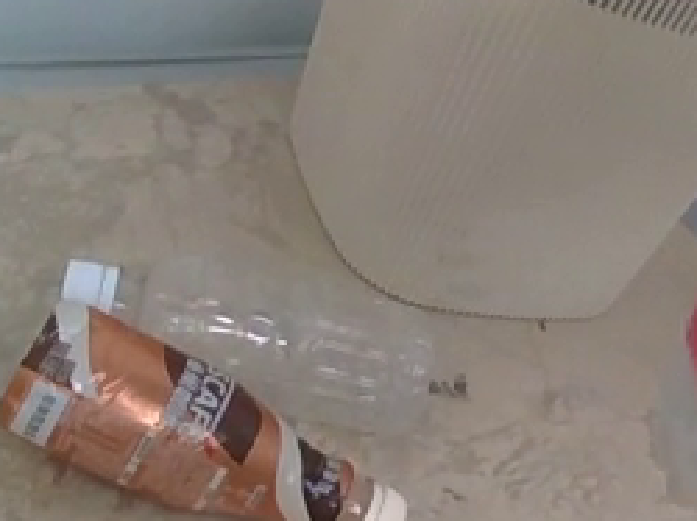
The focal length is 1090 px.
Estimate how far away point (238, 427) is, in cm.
42.2
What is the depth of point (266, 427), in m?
0.43
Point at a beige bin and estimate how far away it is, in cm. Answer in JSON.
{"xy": [572, 6], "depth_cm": 47.9}
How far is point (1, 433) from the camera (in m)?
0.44
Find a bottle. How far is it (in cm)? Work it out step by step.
Location: (338, 355)
Opposite edges: (66, 283), (429, 382)
Size in the image = √((429 − 66)² + (382 − 283)²) = 376 px
Real size ≈ 16.1 cm
Distance = focal length × real size ÷ size in the image = 1090 × 16.1 ÷ 376 = 46.7 cm
